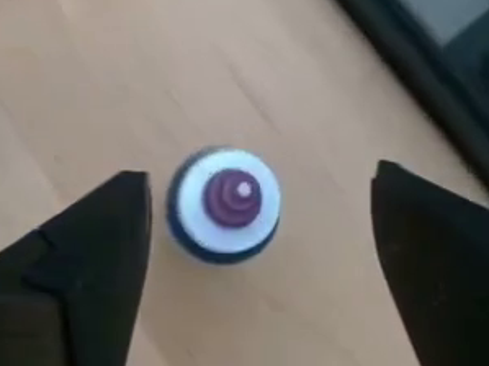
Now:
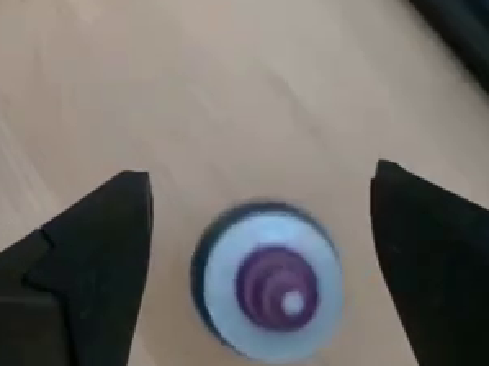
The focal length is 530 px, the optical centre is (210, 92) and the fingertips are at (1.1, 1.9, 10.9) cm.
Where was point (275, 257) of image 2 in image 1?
[231, 175]
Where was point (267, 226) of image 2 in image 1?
[223, 158]
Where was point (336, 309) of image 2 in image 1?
[276, 202]
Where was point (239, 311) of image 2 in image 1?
[207, 214]
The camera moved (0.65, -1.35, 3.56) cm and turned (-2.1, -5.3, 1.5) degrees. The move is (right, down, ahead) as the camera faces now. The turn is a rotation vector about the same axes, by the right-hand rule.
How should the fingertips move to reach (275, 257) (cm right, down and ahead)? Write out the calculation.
Same point in image 1: (231, 175)
Lens distortion: small
Without the rotation = (231, 175) rotated by (2.1, 5.3, -1.5) degrees = (282, 155)
Shift in y = 155 - 257 = -102 px
Pixels from centre = 155 - 92 = 63 px
Depth = (focal length * move down - pixels from centre * move ahead) / shift = (530 * (-1.35) - 63 * 3.56) / (-102) = (-715.5 - 224.28) / (-102) = -939.78 / (-102) = 9.2 cm
Right of the camera = (x - centre x) * depth / focal length = (275 - 210) * 9.2 / 530 = 1.1 cm
Down from the camera = (y - centre y) * depth / focal length = (257 - 92) * 9.2 / 530 = 2.9 cm
Offset = (right, down, depth) - fingertips = (1.1, 2.9, 9.2) - (1.1, 1.9, 10.9) = (0.0, 1.0, -1.7) cm
Would the fingertips close on that exact spot? yes
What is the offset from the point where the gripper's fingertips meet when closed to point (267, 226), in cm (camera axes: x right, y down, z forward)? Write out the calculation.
Same point in image 1: (223, 158)
Lens distortion: small
Without the rotation = (223, 158) rotated by (2.1, 5.3, -1.5) degrees = (274, 138)
Shift in y = 138 - 226 = -88 px
Pixels from centre = 138 - 92 = 46 px
Depth = (focal length * move down - pixels from centre * move ahead) / shift = (530 * (-1.35) - 46 * 3.56) / (-88) = (-715.5 - 163.76) / (-88) = -879.26 / (-88) = 10.0 cm
Right of the camera = (x - centre x) * depth / focal length = (267 - 210) * 10.0 / 530 = 1.1 cm
Down from the camera = (y - centre y) * depth / focal length = (226 - 92) * 10.0 / 530 = 2.5 cm
Offset = (right, down, depth) - fingertips = (1.1, 2.5, 10.0) - (1.1, 1.9, 10.9) = (0.0, 0.6, -0.9) cm
Would the fingertips close on that exact spot? yes
